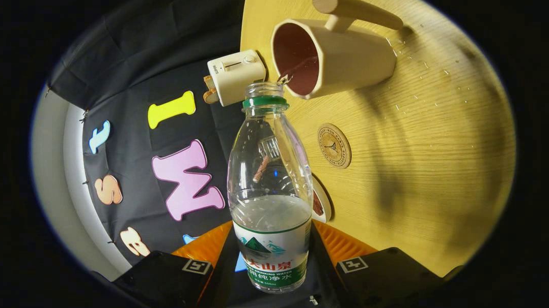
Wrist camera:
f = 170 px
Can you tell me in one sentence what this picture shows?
A gripper holds a clear bottle with its mouth close to a mug on a wood-patterned surface, with colourful letters on black fabric nearby.

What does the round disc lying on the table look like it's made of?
It looks like it is made of wood.

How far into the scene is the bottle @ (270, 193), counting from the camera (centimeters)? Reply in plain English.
Roughly 9.9 cm from the viewpoint.

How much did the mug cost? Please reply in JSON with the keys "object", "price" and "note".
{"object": "mug", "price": null, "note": "The price can't be told from the photo."}

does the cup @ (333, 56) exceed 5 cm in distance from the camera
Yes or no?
Yes.

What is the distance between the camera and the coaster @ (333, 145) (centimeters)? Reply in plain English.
It's roughly 28.9 cm from the lens.

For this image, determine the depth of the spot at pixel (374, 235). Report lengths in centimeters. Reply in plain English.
24.0 cm.

